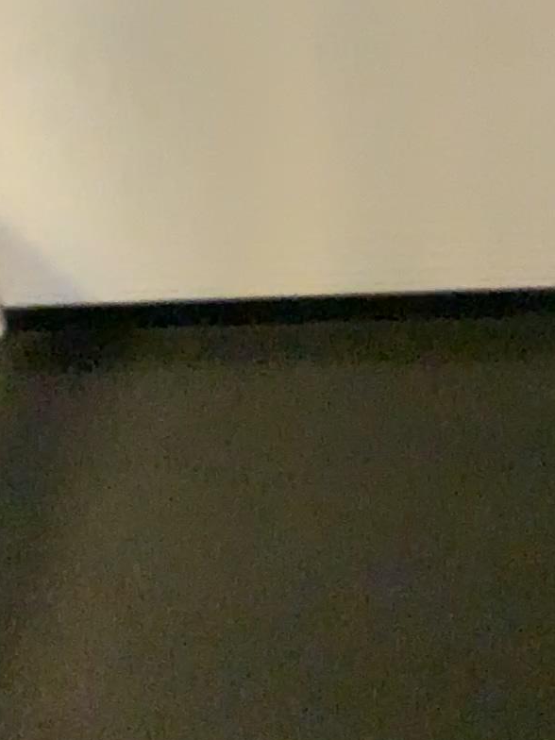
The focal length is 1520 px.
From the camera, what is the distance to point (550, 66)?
261cm

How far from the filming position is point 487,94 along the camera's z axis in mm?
2646

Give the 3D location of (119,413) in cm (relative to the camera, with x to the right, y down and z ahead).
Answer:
(-28, 7, 277)

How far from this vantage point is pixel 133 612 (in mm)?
2298

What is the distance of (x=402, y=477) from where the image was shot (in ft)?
8.32

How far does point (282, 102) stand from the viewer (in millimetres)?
2686

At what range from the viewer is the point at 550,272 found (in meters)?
2.83

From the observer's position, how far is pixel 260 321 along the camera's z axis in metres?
2.94

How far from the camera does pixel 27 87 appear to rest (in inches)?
107

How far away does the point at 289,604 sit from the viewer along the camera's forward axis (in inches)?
89.9
